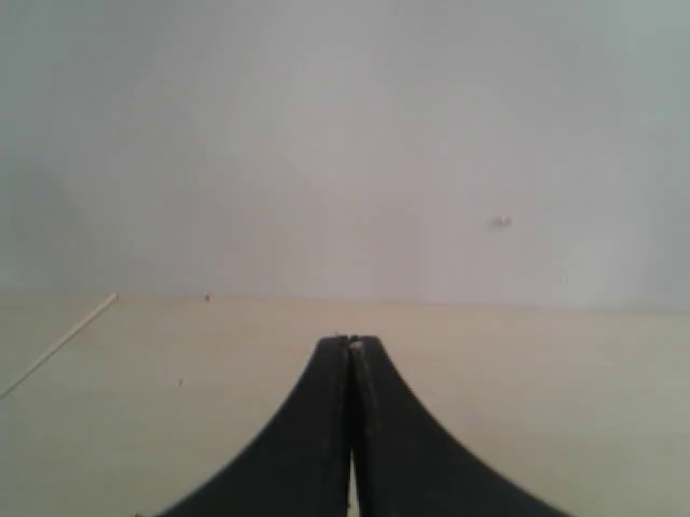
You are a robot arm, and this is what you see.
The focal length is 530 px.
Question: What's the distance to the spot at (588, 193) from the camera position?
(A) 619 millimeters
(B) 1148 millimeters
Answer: A

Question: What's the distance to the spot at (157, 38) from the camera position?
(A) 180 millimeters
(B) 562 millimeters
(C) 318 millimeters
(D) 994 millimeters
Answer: B

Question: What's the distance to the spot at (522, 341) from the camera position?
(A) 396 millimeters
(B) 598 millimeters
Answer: B

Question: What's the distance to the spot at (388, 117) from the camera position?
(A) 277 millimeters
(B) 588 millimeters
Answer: B

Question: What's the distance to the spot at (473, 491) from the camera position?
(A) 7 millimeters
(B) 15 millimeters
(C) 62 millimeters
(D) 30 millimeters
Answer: C

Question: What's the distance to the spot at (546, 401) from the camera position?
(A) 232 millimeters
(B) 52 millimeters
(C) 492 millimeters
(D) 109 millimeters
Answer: C

